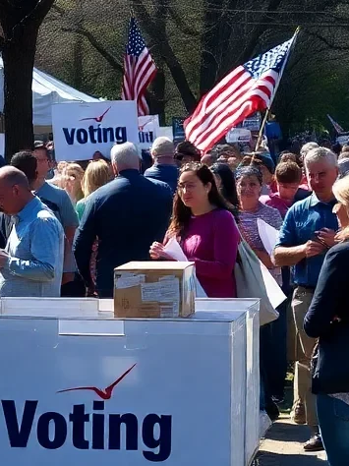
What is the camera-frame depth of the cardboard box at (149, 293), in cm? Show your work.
Opposite edges: (113, 289), (195, 289)
Physical span across the view ≈ 31.5 cm
Span in the image = 195 - 113 = 82 px
Focal length ≈ 1370 px
Depth = focal length * physical span / span in the image = 1370 * 31.5 / 82 = 526.3 cm
